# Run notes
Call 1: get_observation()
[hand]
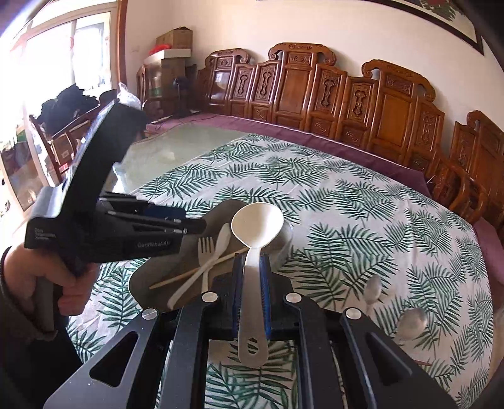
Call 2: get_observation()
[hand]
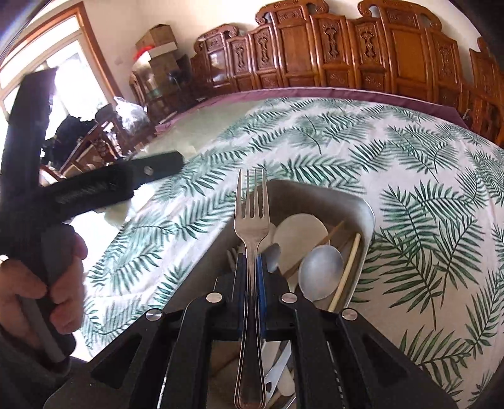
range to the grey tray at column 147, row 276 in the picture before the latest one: 0.210m
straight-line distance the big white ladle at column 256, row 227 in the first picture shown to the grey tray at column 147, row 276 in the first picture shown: 0.152m
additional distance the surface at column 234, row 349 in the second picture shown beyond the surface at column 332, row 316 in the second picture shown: 0.079m
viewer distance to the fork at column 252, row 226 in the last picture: 0.147m
